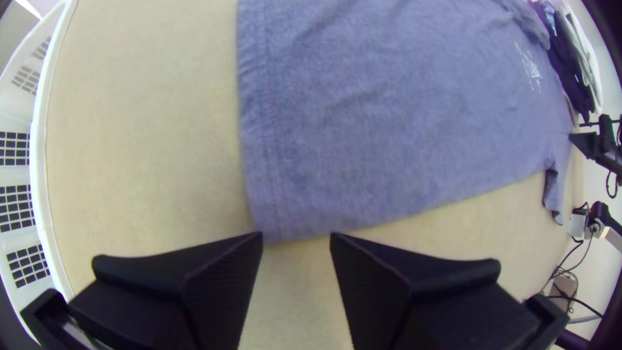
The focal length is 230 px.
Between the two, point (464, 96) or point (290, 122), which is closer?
point (290, 122)

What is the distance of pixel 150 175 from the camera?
122 mm

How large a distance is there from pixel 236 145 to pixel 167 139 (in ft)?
0.159

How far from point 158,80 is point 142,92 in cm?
1.5

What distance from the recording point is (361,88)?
145mm

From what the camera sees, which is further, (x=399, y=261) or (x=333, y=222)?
(x=333, y=222)

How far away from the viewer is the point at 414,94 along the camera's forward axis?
153mm

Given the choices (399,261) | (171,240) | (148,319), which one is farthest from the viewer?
(171,240)

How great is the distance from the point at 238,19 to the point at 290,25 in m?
0.039

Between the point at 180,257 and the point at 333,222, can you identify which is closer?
the point at 180,257

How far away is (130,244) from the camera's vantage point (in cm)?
11.8

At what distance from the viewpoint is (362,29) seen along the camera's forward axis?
14.6 cm

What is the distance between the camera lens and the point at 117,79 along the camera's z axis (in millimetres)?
115

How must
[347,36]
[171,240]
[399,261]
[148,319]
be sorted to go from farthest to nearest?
1. [347,36]
2. [171,240]
3. [399,261]
4. [148,319]

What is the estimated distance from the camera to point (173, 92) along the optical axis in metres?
0.124

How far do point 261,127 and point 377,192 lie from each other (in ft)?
0.283

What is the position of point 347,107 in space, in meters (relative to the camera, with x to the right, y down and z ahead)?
(0.025, -0.044, 0.143)

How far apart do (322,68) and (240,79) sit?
0.055m

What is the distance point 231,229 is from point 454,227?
174 mm

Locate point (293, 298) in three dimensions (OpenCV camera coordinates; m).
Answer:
(-0.011, 0.084, 0.137)

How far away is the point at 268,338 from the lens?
13.4 cm

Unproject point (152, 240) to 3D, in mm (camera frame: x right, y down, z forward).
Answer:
(-108, 45, 121)

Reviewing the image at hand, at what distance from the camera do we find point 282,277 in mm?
136
